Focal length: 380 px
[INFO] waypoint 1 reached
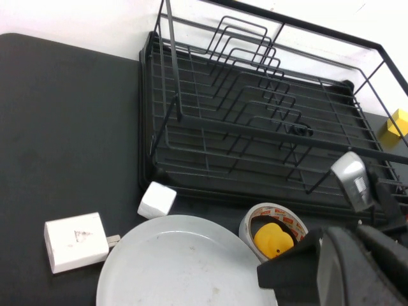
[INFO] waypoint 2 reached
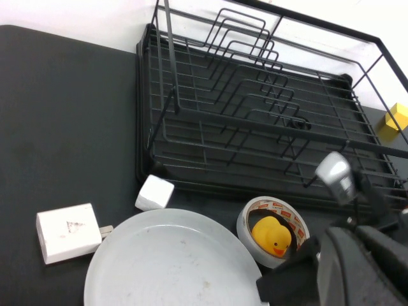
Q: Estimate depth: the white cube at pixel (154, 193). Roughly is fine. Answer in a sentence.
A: The depth is 443 mm.
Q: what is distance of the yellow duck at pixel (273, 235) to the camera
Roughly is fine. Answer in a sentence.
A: Its depth is about 470 mm.
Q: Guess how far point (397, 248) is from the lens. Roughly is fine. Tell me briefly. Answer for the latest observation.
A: Looks like 96 mm.
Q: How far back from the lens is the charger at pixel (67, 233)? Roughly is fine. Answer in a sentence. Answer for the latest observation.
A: That's 384 mm.
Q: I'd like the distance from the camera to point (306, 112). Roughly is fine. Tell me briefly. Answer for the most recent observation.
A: Somewhere near 710 mm.
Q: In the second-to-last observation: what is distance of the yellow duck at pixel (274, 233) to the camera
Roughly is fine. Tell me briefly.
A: Somewhere near 482 mm.
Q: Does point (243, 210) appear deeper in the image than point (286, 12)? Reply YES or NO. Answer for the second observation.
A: NO
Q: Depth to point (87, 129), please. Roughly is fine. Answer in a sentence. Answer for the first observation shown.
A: It's about 532 mm away.
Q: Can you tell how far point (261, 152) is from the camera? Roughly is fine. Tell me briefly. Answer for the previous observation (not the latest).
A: Around 601 mm.
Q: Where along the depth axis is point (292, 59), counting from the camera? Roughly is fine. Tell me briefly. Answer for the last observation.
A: 756 mm, roughly.
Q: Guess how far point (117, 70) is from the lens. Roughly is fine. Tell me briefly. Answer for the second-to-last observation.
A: Roughly 645 mm.
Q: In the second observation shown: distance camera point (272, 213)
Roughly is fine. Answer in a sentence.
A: It's 531 mm away.
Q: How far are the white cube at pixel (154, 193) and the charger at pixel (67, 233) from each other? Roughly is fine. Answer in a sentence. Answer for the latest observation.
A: They're about 104 mm apart.
